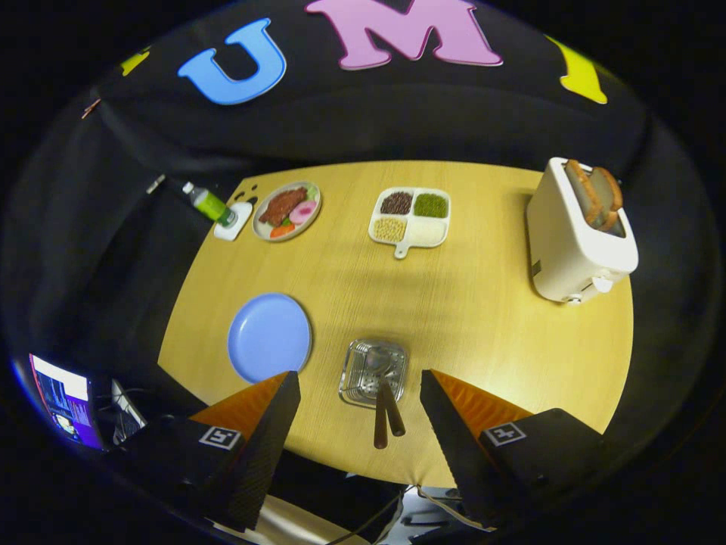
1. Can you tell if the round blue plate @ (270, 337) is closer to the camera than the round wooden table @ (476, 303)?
no
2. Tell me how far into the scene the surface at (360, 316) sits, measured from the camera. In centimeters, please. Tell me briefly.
The distance from the camera to the surface at (360, 316) is 42.2 cm.
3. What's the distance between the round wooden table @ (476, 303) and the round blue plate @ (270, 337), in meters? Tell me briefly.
The distance from the round wooden table @ (476, 303) to the round blue plate @ (270, 337) is 0.383 m.
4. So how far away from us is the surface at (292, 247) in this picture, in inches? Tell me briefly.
The surface at (292, 247) is at a depth of 21.5 in.
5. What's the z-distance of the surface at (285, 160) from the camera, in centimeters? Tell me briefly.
From the lens, the surface at (285, 160) is about 68.8 cm away.
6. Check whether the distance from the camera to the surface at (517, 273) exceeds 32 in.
no
